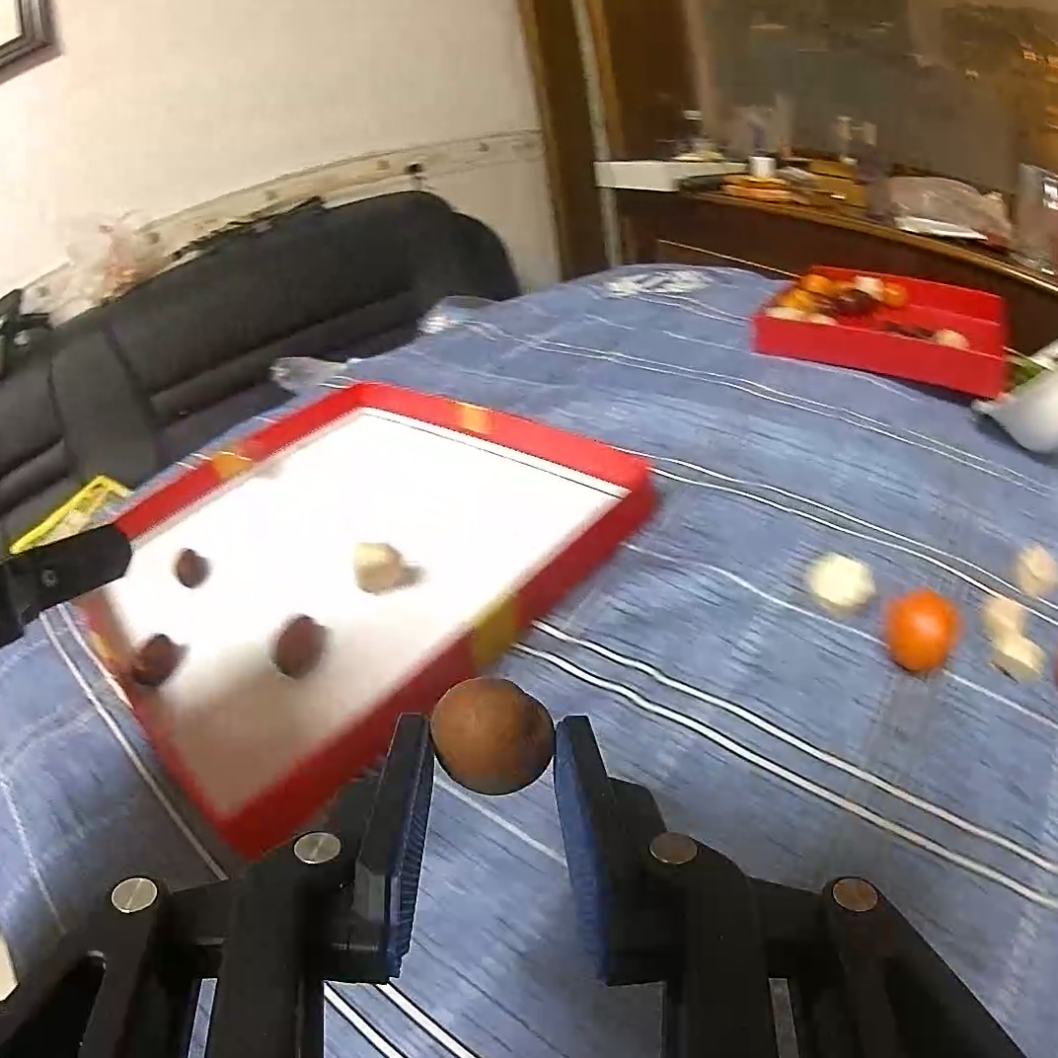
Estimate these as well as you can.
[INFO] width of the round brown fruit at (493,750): 0.024m
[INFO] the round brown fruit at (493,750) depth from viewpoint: 0.108m
